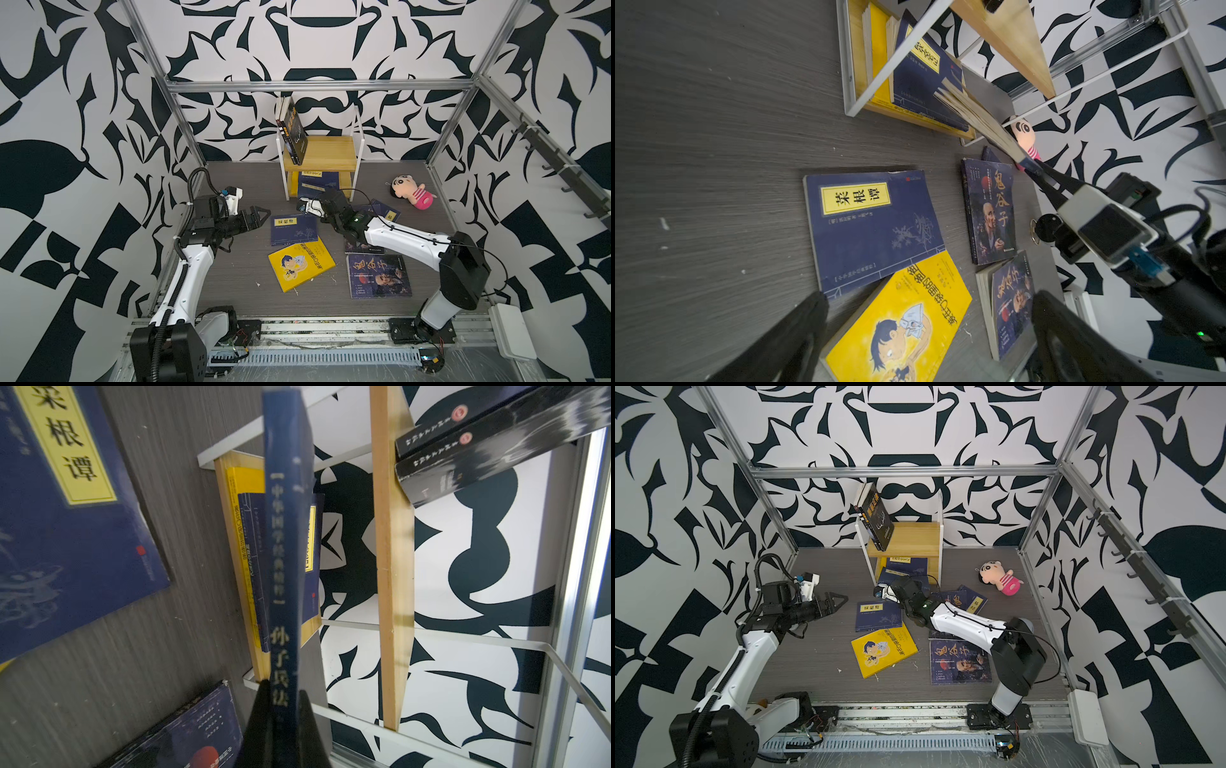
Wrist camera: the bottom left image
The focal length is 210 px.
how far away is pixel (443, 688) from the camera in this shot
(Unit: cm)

45.8 centimeters.

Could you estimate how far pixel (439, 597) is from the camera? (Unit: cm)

About 41.4 centimeters from the camera.

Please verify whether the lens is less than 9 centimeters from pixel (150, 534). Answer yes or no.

No.

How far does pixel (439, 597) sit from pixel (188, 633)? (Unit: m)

I get 0.437 meters.

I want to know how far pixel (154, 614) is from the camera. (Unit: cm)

Around 21.7 centimeters.

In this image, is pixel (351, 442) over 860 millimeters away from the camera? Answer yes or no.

No.

